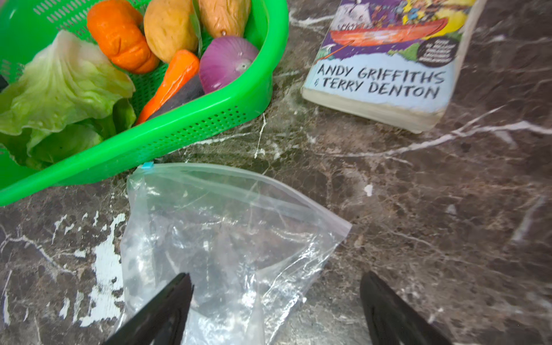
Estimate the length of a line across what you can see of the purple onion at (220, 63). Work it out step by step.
Real size ≈ 6.2 cm
Endpoints: (201, 83), (245, 39)
Size in the image = sqrt((245 - 201)^2 + (83 - 39)^2) = 62 px
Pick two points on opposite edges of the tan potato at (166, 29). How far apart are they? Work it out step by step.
Real size ≈ 5.8 cm
Endpoints: (145, 33), (192, 26)
Size in the image = sqrt((192 - 145)^2 + (33 - 26)^2) = 48 px
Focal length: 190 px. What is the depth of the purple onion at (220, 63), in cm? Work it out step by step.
Depth = focal length * real size / size in the image = 190 * 6.2 / 62 = 19.0 cm
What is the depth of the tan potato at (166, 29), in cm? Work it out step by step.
Depth = focal length * real size / size in the image = 190 * 5.8 / 48 = 23.0 cm
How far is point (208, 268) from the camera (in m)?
0.222
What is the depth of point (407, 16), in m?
0.189
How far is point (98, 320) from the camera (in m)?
0.248
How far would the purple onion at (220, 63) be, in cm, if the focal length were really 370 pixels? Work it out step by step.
Depth = focal length * real size / size in the image = 370 * 6.2 / 62 = 37.0 cm
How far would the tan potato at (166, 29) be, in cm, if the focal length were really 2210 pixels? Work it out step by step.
Depth = focal length * real size / size in the image = 2210 * 5.8 / 48 = 267.0 cm
